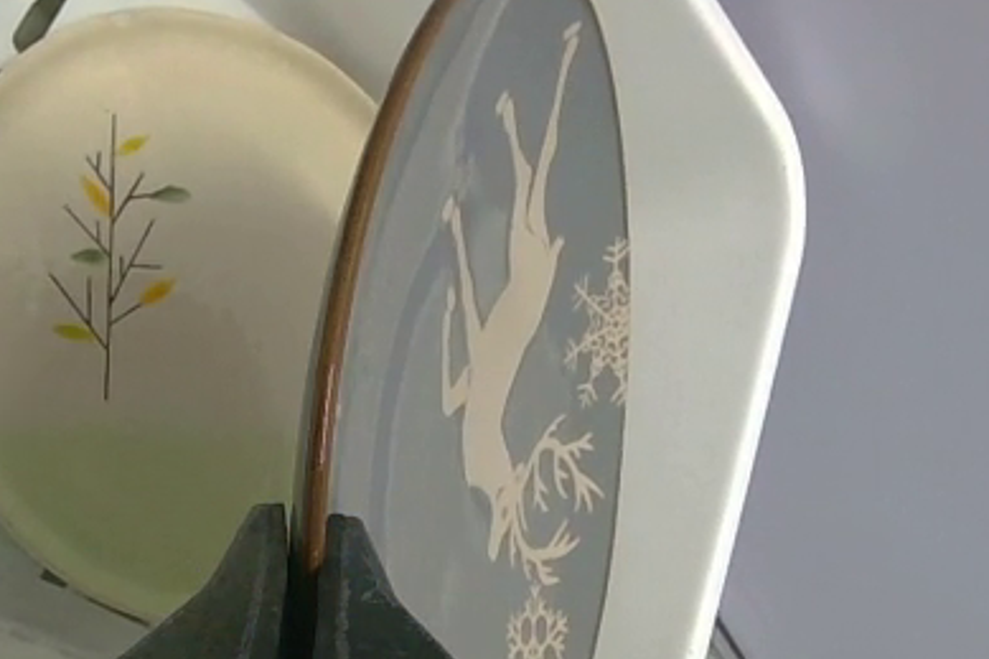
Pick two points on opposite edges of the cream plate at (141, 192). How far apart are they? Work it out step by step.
Real span ≈ 18.9 cm
Opposite edges: (61, 575), (182, 11)
Span in the image = √((182 − 61)² + (575 − 11)²) = 577 px
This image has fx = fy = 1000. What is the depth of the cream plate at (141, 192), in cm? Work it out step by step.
Distance from the camera = focal length × real span ÷ span in the image = 1000 × 18.9 ÷ 577 = 32.8 cm
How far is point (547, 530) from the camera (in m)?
0.277
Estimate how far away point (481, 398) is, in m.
0.228
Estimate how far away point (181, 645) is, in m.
0.092
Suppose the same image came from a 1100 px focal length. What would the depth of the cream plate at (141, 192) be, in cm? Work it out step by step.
Distance from the camera = focal length × real span ÷ span in the image = 1100 × 18.9 ÷ 577 = 36.0 cm
